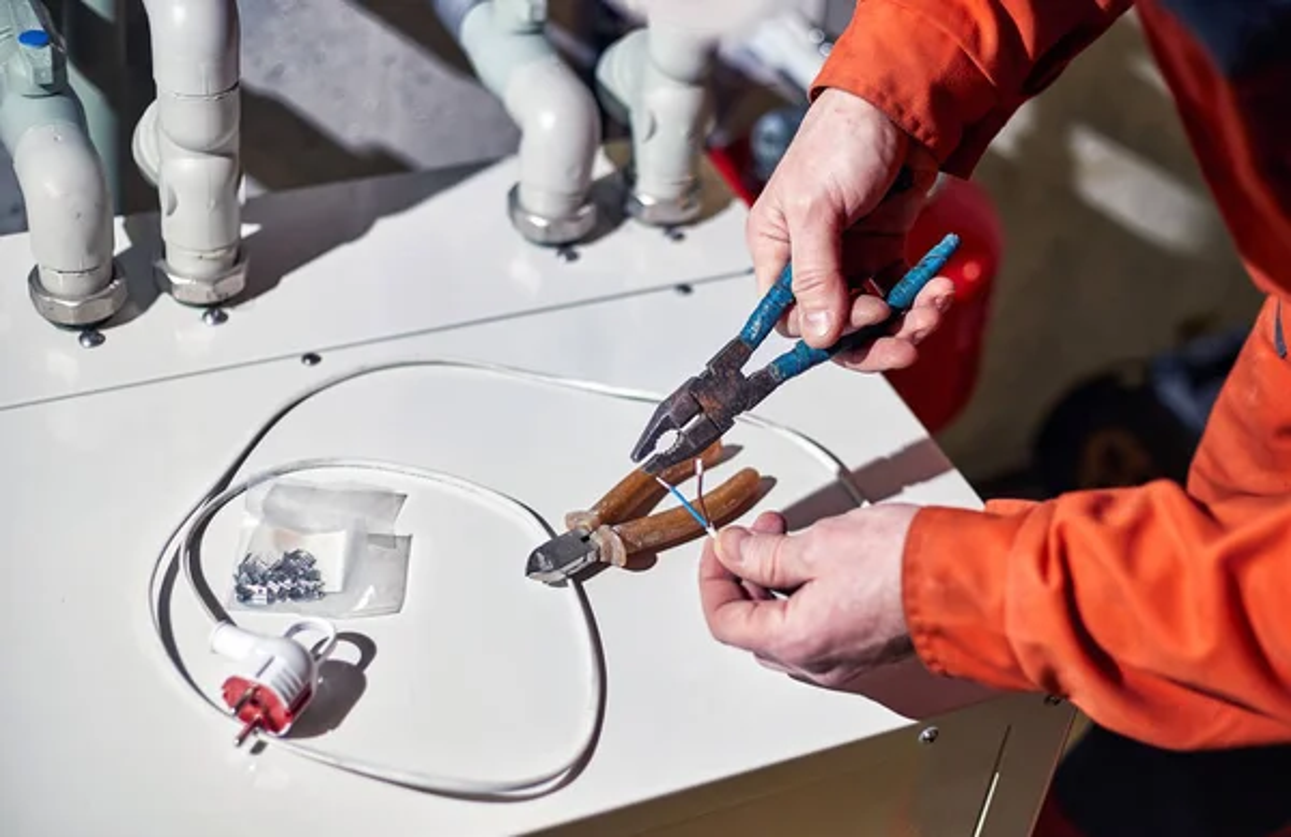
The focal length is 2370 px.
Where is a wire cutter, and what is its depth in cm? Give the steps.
Pixel: (741, 390)
Endpoints: (633, 450), (956, 239)
Span in the image = sqrt((956 - 633)**2 + (450 - 239)**2) = 386 px
Actual span ~ 22.2 cm
Depth = focal length * actual span / span in the image = 2370 * 22.2 / 386 = 136.3 cm
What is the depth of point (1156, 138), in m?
2.076
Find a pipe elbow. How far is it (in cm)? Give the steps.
Pixel: (554, 136)
Endpoints: (547, 59), (560, 216)
Span in the image = sqrt((560 - 547)**2 + (216 - 59)**2) = 158 px
Actual span ~ 10.2 cm
Depth = focal length * actual span / span in the image = 2370 * 10.2 / 158 = 153.0 cm
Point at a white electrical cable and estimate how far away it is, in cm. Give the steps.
Pixel: (227, 489)
Endpoints: (149, 586), (859, 502)
Span in the image = sqrt((859 - 149)**2 + (586 - 502)**2) = 715 px
Actual span ~ 40.1 cm
Depth = focal length * actual span / span in the image = 2370 * 40.1 / 715 = 132.9 cm
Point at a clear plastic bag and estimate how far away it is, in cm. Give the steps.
Pixel: (321, 551)
Endpoints: (235, 556), (409, 547)
Span in the image = sqrt((409 - 235)**2 + (556 - 547)**2) = 174 px
Actual span ~ 9.9 cm
Depth = focal length * actual span / span in the image = 2370 * 9.9 / 174 = 134.8 cm
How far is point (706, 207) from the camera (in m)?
1.647
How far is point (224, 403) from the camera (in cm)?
142.8
